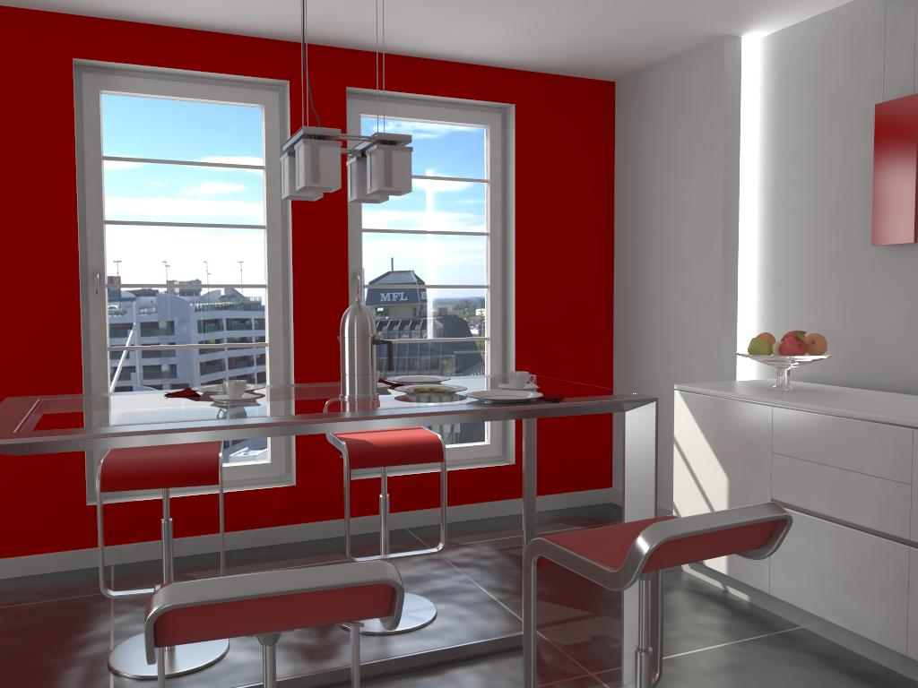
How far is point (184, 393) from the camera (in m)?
2.349
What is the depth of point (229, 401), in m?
2.200
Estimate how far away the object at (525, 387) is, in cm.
243.3
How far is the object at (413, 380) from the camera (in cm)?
265.7
